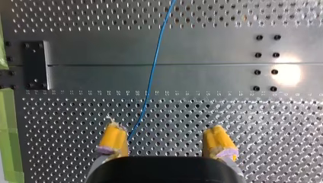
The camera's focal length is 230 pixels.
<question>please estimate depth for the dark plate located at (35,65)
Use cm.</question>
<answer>~47.4 cm</answer>
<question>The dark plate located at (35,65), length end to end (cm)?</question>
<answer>~9.7 cm</answer>
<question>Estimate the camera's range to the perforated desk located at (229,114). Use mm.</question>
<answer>~443 mm</answer>
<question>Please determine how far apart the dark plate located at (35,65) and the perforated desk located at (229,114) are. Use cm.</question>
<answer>~40.3 cm</answer>
